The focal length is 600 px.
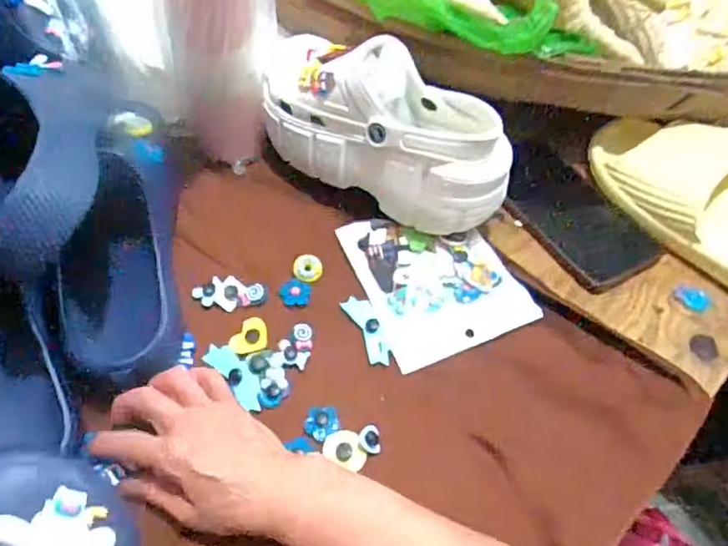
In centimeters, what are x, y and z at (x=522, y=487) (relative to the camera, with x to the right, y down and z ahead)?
(10.5, 14.3, 41.3)

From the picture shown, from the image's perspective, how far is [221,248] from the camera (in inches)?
20.15

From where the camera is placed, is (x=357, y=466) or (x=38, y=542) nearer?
(x=38, y=542)

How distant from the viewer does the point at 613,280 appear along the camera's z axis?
50.2cm

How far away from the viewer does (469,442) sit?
16.85 inches

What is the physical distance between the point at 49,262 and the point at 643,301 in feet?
1.484

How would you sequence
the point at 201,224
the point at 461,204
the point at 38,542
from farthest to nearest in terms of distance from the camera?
1. the point at 201,224
2. the point at 461,204
3. the point at 38,542

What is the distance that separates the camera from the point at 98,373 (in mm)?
410

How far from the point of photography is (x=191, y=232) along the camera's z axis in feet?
1.694

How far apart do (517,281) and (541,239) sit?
66 millimetres

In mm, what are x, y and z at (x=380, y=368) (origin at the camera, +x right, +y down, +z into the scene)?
(12, 73, 462)

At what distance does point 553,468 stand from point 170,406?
0.260 meters

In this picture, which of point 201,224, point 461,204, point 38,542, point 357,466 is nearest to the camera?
point 38,542

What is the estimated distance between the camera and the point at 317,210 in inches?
21.47

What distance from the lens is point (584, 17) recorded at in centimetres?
52.6

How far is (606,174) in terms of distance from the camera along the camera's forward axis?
546 millimetres

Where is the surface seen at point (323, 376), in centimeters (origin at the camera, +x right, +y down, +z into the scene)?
(-3.1, 7.8, 45.5)

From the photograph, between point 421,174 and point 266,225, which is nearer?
point 421,174

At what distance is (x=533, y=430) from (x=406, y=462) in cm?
9.0

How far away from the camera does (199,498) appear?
35.1 cm

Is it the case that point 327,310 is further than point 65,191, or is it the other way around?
point 327,310

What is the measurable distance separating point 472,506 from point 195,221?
31.9 centimetres

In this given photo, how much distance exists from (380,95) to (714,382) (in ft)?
1.067
